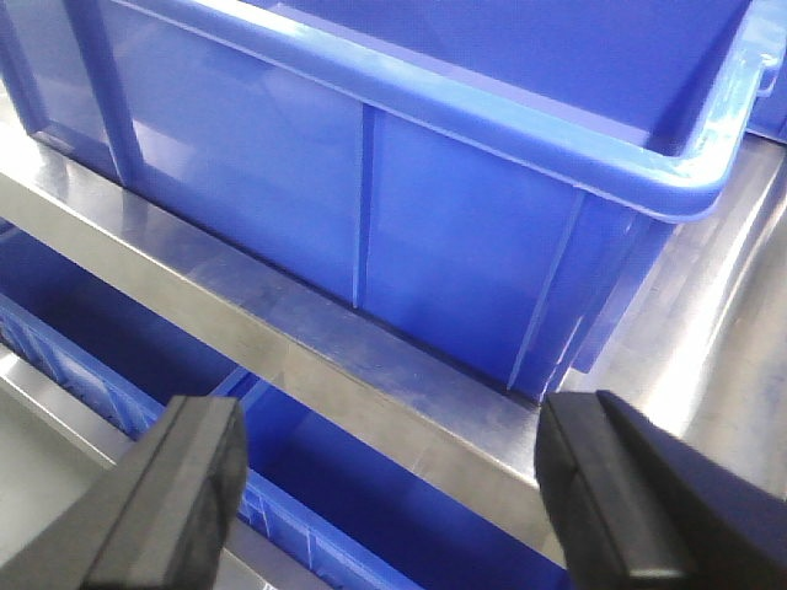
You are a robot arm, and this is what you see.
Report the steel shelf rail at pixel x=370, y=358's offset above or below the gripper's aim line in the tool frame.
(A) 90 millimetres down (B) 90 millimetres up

(A)

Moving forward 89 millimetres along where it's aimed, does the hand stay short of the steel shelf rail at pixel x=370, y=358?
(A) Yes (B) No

(A)

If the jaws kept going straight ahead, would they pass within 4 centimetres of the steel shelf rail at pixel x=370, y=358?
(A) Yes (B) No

(B)

